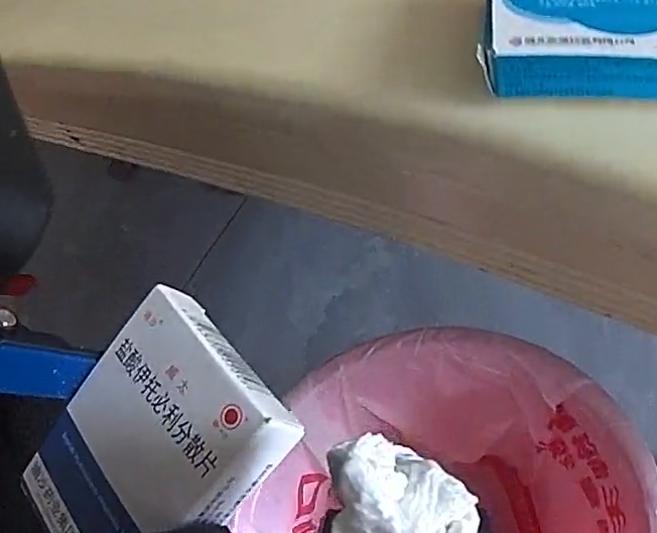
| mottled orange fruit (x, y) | no mottled orange fruit in this image |
